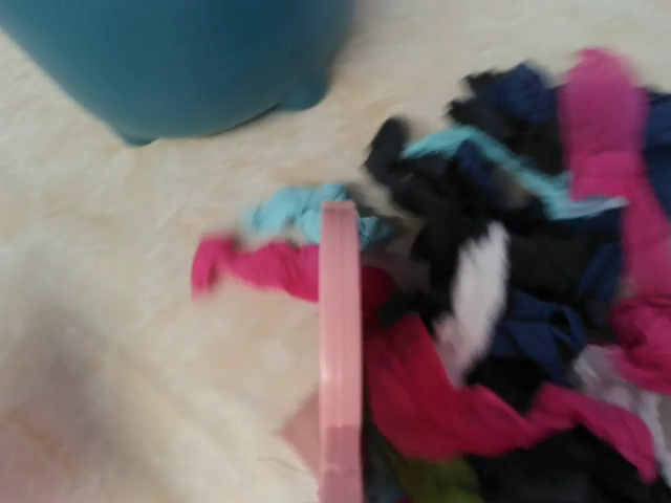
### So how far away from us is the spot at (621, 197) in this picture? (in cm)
21 centimetres.

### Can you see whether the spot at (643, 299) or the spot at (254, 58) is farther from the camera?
The spot at (254, 58).

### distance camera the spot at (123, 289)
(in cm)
29 centimetres.

